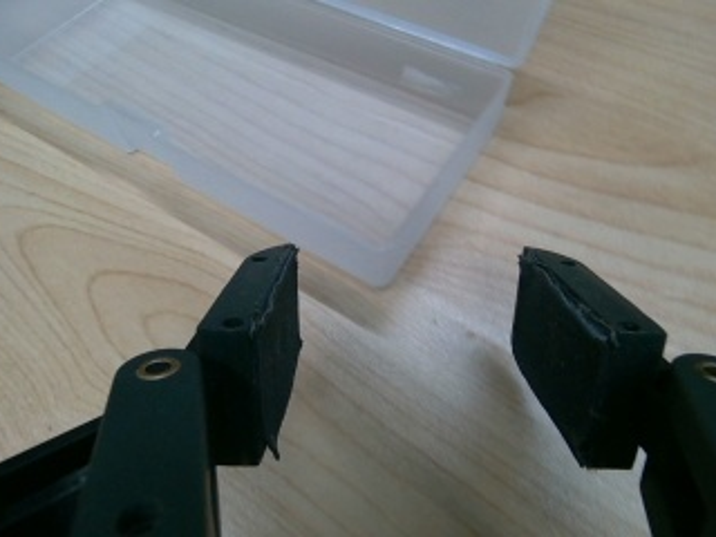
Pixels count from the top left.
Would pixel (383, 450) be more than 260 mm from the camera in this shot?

Nope

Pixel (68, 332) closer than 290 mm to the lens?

Yep

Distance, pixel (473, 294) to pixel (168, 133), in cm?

10.9 cm

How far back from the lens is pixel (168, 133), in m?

0.158 m

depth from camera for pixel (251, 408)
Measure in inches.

2.8 in

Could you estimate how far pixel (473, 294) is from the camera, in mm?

123 mm

